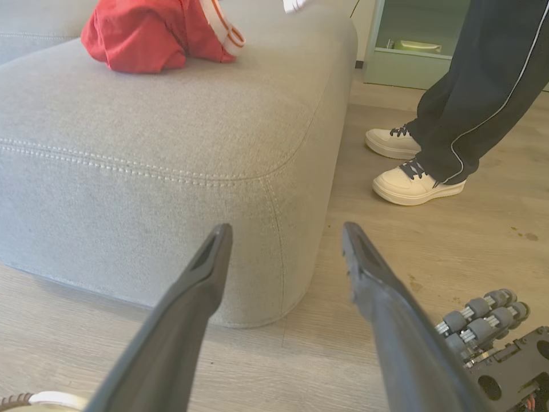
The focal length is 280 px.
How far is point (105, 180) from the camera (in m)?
0.27
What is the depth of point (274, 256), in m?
0.30
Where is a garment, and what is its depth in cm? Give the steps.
Pixel: (140, 35)
Edge pixels: (81, 36), (242, 36)
Apparent span = 242 - 81 = 161 px
Physical span ~ 19.5 cm
Depth = focal length * physical span / apparent span = 280 * 19.5 / 161 = 33.9 cm
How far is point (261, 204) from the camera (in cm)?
27.4
